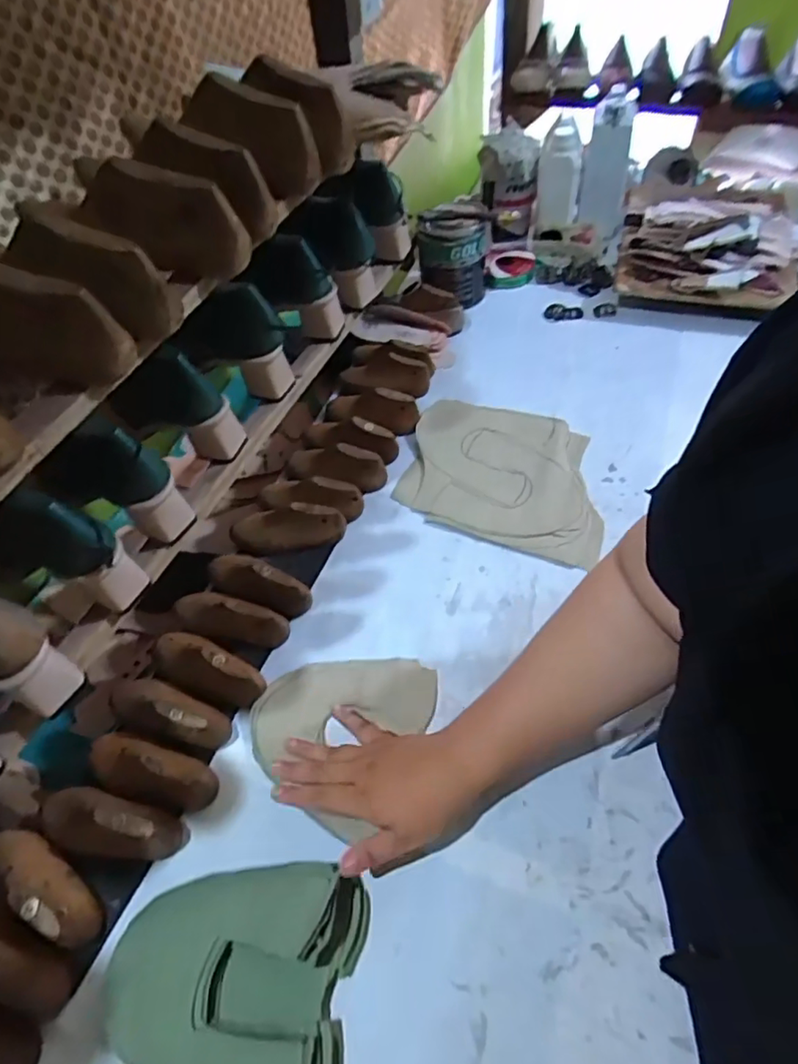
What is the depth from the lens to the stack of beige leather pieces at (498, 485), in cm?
75.1
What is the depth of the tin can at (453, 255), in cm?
93.3
